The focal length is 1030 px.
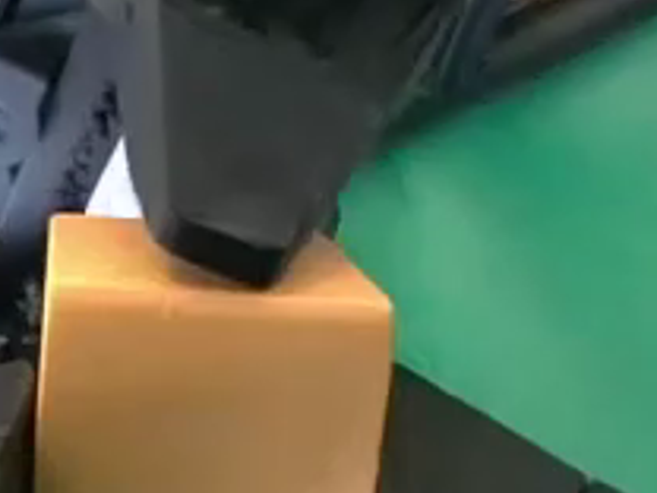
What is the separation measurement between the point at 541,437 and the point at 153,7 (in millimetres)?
301

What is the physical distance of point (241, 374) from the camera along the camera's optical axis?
0.302 ft

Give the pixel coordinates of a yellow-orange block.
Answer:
(210, 412)

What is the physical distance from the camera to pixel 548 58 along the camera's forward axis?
22.67 inches

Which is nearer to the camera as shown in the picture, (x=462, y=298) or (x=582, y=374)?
(x=582, y=374)

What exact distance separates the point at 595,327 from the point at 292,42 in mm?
314

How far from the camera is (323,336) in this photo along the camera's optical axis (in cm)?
9.4

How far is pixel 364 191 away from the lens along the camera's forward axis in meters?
0.57

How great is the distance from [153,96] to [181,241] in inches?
0.84

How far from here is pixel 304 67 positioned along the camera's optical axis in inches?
4.88

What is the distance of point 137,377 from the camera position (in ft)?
0.30

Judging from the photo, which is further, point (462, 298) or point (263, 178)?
point (462, 298)

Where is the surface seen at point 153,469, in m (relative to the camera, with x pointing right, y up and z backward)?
(-0.016, -0.020, -0.092)

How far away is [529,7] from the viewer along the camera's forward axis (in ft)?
2.00

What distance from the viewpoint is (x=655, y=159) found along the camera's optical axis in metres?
0.48

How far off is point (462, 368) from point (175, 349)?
351 mm

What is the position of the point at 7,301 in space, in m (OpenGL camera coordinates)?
(-0.059, -0.010, -0.181)

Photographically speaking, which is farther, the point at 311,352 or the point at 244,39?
the point at 244,39
